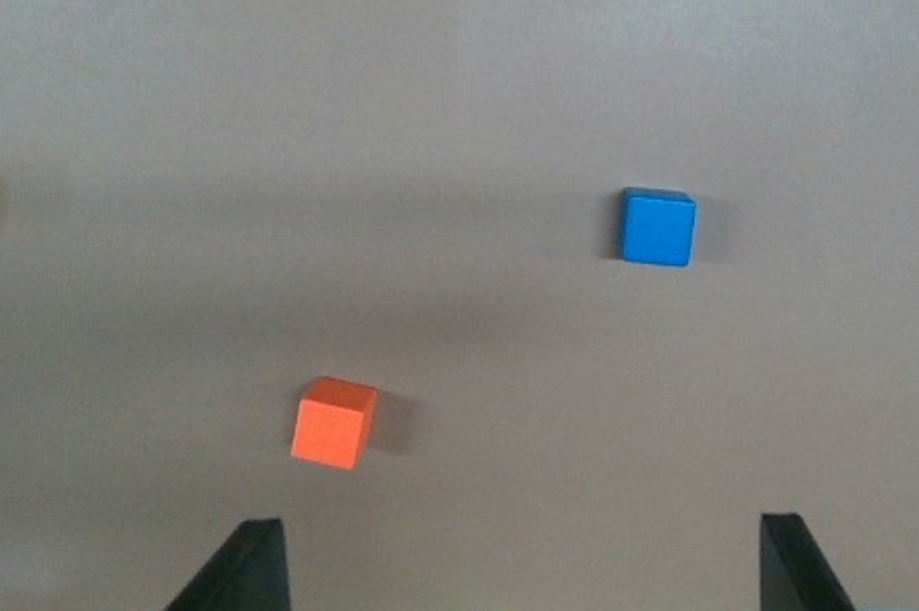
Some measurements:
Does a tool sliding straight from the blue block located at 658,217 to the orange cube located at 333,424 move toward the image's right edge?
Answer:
No
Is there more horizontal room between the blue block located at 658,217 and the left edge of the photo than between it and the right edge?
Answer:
Yes
